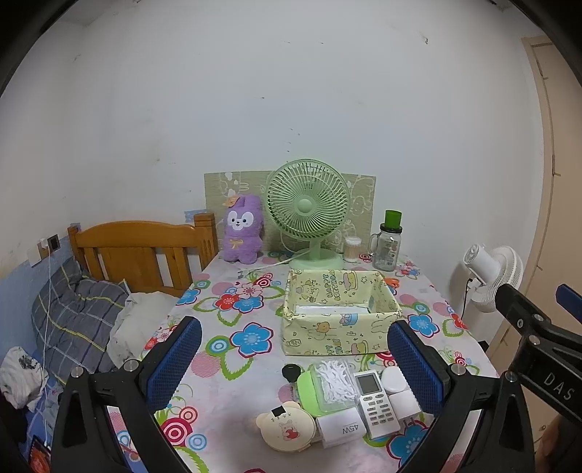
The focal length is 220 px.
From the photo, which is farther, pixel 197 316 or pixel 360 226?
pixel 360 226

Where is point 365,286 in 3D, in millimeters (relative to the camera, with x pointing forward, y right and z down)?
(473, 159, 69)

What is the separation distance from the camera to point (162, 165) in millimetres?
700

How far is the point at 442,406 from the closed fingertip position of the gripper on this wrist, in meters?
0.096

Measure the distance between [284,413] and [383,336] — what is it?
0.206 meters

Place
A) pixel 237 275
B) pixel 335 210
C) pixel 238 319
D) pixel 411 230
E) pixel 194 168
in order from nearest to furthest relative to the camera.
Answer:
pixel 238 319 → pixel 335 210 → pixel 237 275 → pixel 194 168 → pixel 411 230

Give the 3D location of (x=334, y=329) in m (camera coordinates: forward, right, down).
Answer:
(0.337, 0.065, 0.118)

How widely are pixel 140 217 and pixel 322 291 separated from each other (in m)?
0.807

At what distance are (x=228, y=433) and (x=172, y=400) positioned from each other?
0.107 m

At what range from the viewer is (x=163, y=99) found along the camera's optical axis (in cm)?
58.9

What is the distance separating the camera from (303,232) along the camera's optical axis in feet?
1.896

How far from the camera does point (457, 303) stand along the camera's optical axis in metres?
0.894

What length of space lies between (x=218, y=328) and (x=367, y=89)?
32.84 inches

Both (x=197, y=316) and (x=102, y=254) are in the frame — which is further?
(x=102, y=254)

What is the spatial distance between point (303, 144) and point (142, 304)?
2.400 ft

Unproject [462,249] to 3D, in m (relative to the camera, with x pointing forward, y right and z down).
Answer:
(0.784, 0.745, -0.024)

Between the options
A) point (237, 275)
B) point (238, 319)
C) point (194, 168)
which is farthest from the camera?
point (194, 168)

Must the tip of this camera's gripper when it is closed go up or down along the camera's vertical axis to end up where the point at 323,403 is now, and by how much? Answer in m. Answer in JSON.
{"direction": "down", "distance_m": 0.175}

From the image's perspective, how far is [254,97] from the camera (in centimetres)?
60.5

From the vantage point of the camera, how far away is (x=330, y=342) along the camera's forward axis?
0.351 meters

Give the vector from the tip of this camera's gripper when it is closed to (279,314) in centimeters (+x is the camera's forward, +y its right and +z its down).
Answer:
(35.8, -3.0, 9.8)

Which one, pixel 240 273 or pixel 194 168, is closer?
pixel 240 273

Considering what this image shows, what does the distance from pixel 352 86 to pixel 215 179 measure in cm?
58.1

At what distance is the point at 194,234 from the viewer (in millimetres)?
764

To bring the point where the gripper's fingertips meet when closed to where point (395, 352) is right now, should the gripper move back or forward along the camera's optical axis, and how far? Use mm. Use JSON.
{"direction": "back", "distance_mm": 33}

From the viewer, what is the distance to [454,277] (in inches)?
32.99

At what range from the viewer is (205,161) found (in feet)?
2.290
